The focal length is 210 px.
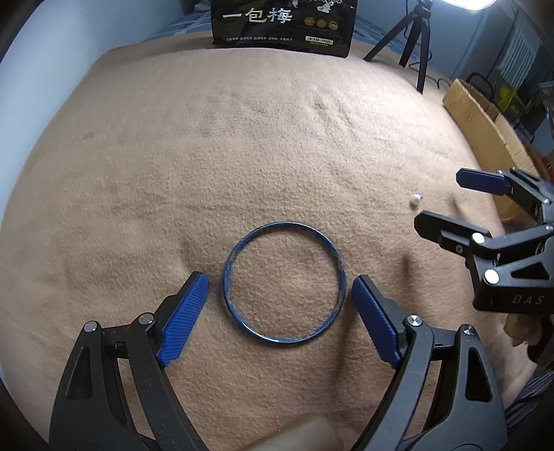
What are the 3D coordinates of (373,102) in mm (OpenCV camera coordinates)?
(115, -139, 210)

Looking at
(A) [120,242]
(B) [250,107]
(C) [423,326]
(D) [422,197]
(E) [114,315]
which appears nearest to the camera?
(C) [423,326]

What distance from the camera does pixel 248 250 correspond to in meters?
0.121

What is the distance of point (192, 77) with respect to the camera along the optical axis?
205 millimetres

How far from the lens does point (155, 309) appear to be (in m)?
0.100

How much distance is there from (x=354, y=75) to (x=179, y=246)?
0.308 meters

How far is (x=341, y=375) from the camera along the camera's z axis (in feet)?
0.304

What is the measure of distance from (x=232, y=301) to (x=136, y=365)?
0.221ft

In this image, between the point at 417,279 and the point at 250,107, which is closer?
the point at 417,279

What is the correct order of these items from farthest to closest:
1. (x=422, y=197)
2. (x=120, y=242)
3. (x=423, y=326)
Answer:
(x=422, y=197)
(x=120, y=242)
(x=423, y=326)

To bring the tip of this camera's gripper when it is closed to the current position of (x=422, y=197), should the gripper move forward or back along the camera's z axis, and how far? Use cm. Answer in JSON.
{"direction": "forward", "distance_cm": 2.0}

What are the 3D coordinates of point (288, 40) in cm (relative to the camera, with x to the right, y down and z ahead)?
(1.8, -29.2, 25.8)

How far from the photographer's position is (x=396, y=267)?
122mm

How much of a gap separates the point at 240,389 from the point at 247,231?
0.305 ft

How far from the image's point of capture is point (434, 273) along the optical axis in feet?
0.397

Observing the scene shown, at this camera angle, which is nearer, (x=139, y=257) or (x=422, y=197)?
(x=139, y=257)

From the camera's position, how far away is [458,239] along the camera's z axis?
0.283 feet

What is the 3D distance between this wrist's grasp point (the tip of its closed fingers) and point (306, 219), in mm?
39

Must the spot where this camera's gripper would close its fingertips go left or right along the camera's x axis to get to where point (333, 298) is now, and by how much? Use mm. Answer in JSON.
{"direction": "right", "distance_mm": 33}

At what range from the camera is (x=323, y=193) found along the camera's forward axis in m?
0.142

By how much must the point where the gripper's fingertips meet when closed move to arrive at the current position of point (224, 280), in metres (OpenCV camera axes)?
(-0.028, -0.001, -0.020)

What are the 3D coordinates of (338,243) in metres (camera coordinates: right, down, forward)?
(0.038, 0.015, 0.127)

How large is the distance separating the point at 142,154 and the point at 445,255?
0.258 metres

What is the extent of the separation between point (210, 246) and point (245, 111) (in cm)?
12.7

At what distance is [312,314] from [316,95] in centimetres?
20.8

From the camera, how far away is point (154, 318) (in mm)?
68

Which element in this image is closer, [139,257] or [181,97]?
[139,257]
